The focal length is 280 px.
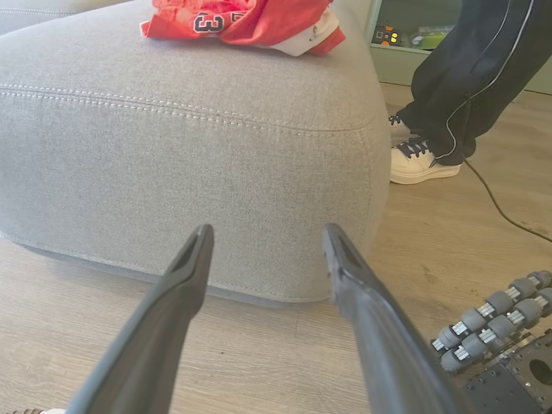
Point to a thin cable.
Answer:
(520, 226)

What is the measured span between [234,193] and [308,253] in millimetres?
101

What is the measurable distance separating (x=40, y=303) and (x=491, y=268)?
0.85 m

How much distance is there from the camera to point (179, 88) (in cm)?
25.3

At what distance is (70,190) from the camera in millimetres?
303

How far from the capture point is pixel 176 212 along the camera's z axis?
0.954 feet

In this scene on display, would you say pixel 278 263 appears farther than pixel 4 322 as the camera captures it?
No

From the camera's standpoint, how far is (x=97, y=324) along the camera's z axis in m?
0.44

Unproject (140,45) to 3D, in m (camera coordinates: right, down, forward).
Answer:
(-0.144, -0.171, 0.292)

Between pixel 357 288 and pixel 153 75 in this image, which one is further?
pixel 153 75

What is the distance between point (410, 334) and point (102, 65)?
33.4cm

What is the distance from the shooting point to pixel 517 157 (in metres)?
0.95

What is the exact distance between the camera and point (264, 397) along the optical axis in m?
0.38

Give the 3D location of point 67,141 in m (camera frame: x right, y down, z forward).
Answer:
(-0.203, -0.064, 0.270)

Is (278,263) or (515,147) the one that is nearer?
(278,263)

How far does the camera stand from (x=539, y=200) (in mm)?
773

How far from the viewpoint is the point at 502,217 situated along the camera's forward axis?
0.71m

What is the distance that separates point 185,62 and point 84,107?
103mm
